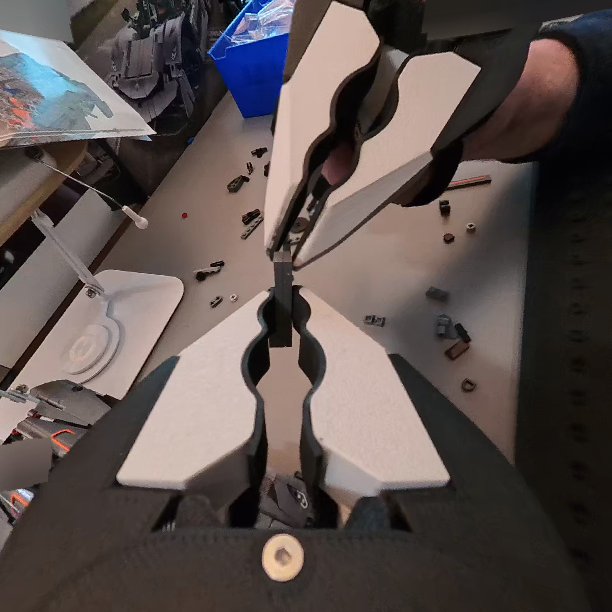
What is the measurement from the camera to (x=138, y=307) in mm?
381

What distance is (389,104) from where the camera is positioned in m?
0.137

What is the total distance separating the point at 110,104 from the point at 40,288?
11.73 inches

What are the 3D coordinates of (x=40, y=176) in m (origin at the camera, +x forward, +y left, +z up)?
(0.255, 0.208, 0.100)

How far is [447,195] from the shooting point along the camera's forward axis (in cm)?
36.1

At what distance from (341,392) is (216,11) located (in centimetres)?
78.4

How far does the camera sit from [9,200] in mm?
238

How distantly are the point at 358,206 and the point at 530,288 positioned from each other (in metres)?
0.209

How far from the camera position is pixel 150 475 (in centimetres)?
6.0

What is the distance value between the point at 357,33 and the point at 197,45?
0.596 metres

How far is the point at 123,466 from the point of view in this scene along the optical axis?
0.202 feet

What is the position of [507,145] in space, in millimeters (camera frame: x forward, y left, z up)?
(240, -134, 105)

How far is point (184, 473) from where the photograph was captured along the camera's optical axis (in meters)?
0.061

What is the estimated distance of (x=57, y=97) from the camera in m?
0.272

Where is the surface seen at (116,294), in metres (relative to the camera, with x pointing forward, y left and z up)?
(0.404, 0.238, 0.011)

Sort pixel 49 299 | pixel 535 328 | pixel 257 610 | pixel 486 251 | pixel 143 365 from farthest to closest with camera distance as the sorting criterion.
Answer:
pixel 49 299, pixel 143 365, pixel 486 251, pixel 535 328, pixel 257 610

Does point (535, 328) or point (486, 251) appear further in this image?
point (486, 251)

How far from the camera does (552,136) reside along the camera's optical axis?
251 millimetres

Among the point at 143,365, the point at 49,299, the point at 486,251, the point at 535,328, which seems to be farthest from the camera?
the point at 49,299

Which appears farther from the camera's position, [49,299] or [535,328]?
[49,299]

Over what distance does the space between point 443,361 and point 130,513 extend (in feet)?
0.813

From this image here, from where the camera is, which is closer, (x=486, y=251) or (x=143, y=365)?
(x=486, y=251)

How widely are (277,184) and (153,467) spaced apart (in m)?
0.101
